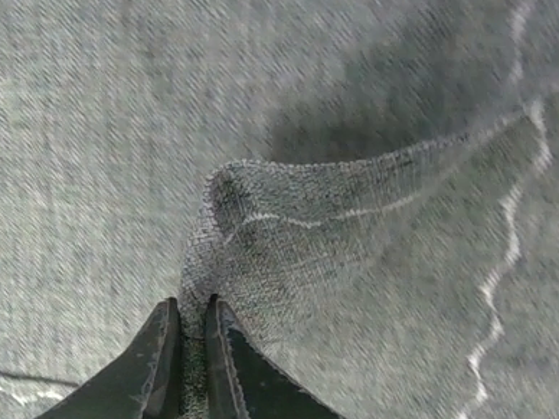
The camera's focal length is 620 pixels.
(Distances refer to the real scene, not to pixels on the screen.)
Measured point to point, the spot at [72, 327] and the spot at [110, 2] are 9.8 centimetres apart.
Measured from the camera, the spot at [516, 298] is 16.1 centimetres away.
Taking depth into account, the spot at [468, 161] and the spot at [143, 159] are 8.3 centimetres apart.
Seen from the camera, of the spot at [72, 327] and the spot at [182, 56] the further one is the spot at [72, 327].
